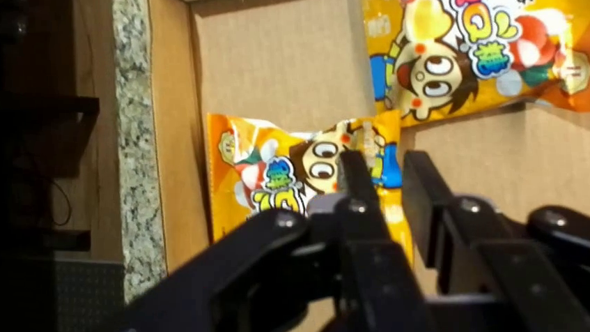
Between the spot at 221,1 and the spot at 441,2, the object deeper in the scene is the spot at 221,1.
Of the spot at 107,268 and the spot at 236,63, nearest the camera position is the spot at 236,63.
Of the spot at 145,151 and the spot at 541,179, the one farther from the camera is the spot at 145,151.
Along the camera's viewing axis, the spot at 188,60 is 309 millimeters out.
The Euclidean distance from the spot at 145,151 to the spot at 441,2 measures 200 millimeters.
